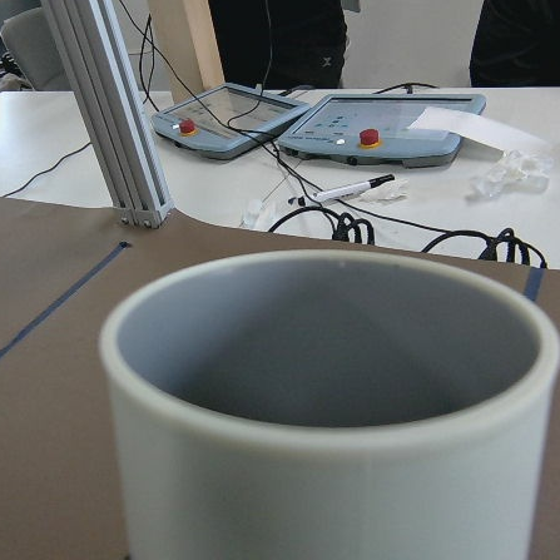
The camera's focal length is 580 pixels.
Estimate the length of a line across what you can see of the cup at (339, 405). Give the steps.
Actual span ≈ 8.5 cm
Edge pixels: (112, 405), (549, 405)
Span in the image = 549 - 112 = 437 px
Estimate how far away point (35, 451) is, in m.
0.413
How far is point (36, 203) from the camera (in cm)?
77.0
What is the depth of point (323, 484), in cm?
8.2
